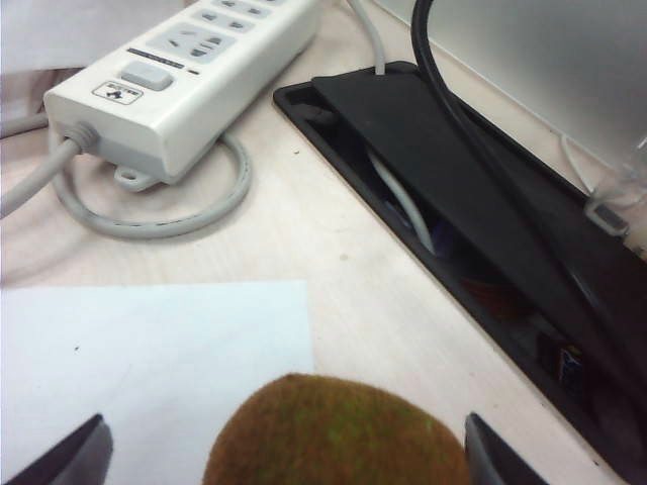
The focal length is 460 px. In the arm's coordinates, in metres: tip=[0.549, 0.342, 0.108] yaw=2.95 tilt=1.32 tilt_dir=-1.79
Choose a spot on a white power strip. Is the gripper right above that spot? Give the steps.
White power strip: pixel (160, 98)
Where the gripper would land: (283, 443)
Gap right in the picture ≈ -0.067 m
Gap up in the picture ≈ 0.142 m
Picture right, in the arm's axes = (cos(yaw), sin(yaw)) = (cos(2.95), sin(2.95)) = (-0.982, 0.190)
Picture up, in the arm's axes = (-sin(yaw), cos(yaw)) = (-0.190, -0.982)
Move = gap right * picture right + gap up * picture up = -0.067 * (-0.982, 0.190) + 0.142 * (-0.190, -0.982) = (0.039, -0.152) m
Target = tip + move = (0.549, 0.342) + (0.039, -0.152) = (0.588, 0.190) m
Length of the move = sqrt(0.039^2 + (-0.152)^2) = 0.157 m
Lined up (within 0.02 m)? 0.157 >= 0.02, so no
